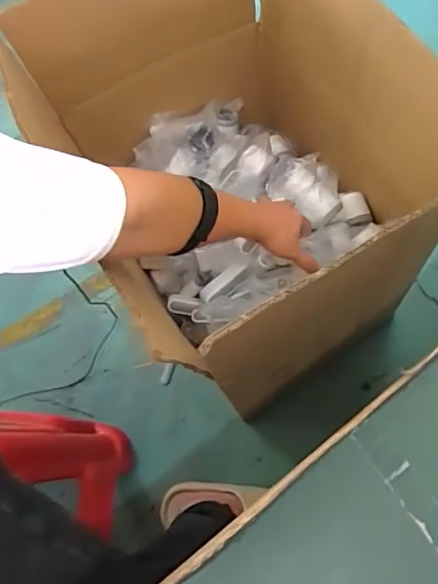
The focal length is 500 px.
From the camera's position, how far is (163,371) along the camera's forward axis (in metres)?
1.057

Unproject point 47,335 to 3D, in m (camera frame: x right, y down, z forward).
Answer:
(-0.344, 0.076, 1.125)

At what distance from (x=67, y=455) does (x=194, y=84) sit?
62.9 cm

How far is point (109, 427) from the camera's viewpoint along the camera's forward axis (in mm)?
1011

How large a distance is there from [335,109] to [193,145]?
25.0 cm

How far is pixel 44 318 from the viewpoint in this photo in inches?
44.87

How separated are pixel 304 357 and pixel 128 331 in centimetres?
46.1

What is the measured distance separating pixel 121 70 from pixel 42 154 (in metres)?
0.469

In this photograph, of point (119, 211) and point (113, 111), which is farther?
point (113, 111)

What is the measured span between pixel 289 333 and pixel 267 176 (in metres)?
0.280

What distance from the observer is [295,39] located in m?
0.748

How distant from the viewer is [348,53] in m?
0.656

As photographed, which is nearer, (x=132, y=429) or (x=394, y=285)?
(x=394, y=285)

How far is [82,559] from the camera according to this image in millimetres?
481

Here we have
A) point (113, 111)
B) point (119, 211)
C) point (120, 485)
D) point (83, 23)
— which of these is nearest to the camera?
point (119, 211)

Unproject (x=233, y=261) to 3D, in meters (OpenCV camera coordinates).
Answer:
(0.031, -0.059, 0.853)

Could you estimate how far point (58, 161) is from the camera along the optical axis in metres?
0.377

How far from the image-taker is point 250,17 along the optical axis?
78.3cm

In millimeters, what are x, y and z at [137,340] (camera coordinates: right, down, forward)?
(-154, 87, 1076)

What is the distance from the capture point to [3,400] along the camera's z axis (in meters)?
1.082

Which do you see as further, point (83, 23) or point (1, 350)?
point (1, 350)

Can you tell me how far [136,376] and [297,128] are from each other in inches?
22.97

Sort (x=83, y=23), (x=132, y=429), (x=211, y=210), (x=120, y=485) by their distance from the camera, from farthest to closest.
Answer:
1. (x=132, y=429)
2. (x=120, y=485)
3. (x=83, y=23)
4. (x=211, y=210)
